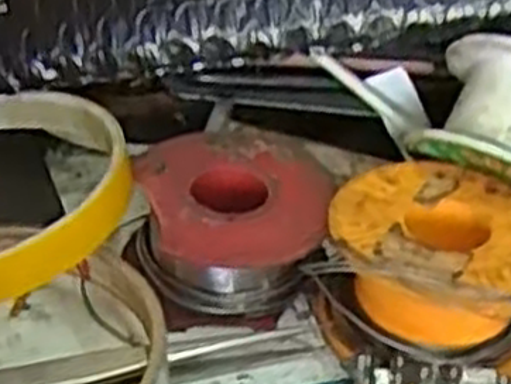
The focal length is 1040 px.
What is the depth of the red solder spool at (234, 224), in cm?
25.8
